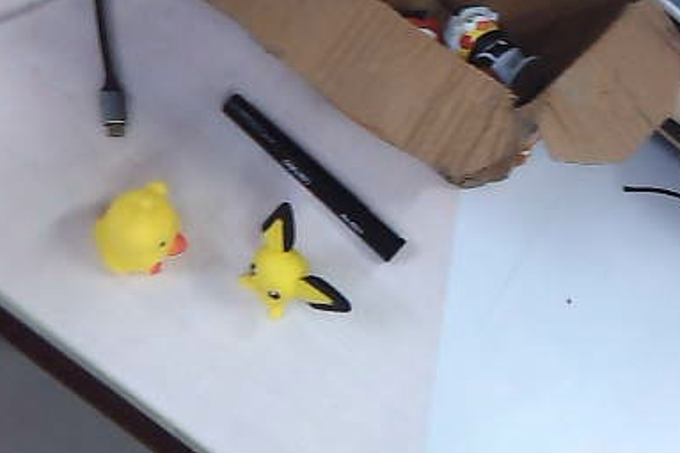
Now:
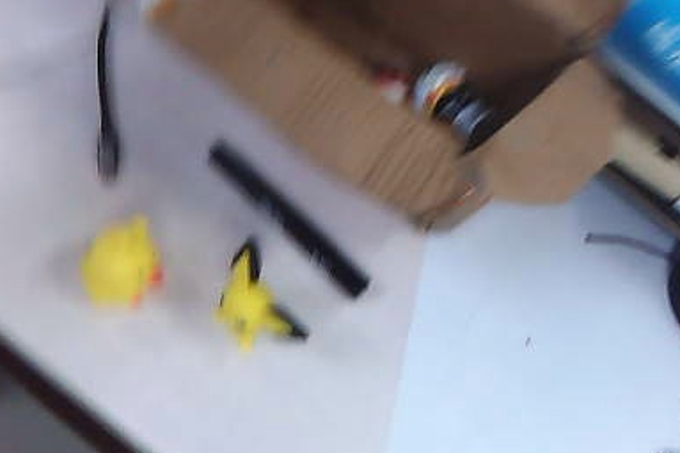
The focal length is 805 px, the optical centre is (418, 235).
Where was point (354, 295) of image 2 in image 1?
[386, 258]
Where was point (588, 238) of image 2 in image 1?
[627, 190]
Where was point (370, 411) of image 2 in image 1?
[408, 381]
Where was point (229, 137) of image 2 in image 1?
[245, 88]
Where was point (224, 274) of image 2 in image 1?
[252, 240]
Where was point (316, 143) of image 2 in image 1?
[354, 96]
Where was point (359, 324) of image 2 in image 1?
[394, 288]
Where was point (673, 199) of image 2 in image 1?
out of view
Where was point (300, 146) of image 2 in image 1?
[336, 101]
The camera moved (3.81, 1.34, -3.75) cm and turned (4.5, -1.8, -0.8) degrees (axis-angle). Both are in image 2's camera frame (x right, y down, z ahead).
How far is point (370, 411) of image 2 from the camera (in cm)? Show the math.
Match in image 1: (408, 381)
Lens distortion: small
With the camera's turn undone = (408, 381) rotated by (-4.5, 1.8, 0.8) degrees = (431, 447)
Disparity in x = 431 − 370 = 61 px
Pixels from centre = 431 − 418 = 13 px
Depth = (focal length × move right − pixels from centre × move ahead) ÷ disparity = (805 × 3.81 − 13 × (-3.75)) ÷ 61 = (3067.05 − (-48.75)) ÷ 61 = 3115.8 ÷ 61 = 51.1 cm
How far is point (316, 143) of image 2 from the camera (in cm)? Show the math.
Match in image 1: (354, 96)
Lens distortion: small
With the camera's turn undone = (354, 96) rotated by (-4.5, 1.8, 0.8) degrees = (381, 160)
Disparity in x = 381 − 316 = 65 px
Pixels from centre = 381 − 418 = -37 px
Depth = (focal length × move right − pixels from centre × move ahead) ÷ disparity = (805 × 3.81 − (-37) × (-3.75)) ÷ 65 = (3067.05 − 138.75) ÷ 65 = 2928.3 ÷ 65 = 45.1 cm
